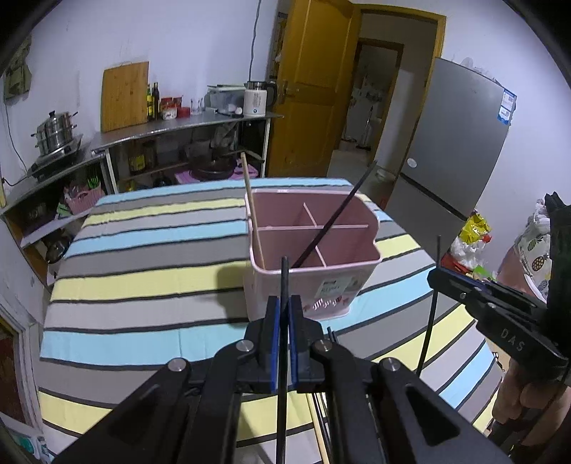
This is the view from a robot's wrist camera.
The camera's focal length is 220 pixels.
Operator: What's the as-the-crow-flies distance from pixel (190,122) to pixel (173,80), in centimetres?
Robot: 46.3 cm
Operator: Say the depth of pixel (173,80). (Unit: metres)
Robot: 1.017 m
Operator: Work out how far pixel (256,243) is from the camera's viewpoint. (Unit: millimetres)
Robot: 213 mm
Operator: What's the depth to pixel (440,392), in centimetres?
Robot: 20.0 cm
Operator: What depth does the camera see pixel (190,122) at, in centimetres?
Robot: 101.3 cm
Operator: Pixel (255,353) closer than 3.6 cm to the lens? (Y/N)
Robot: N
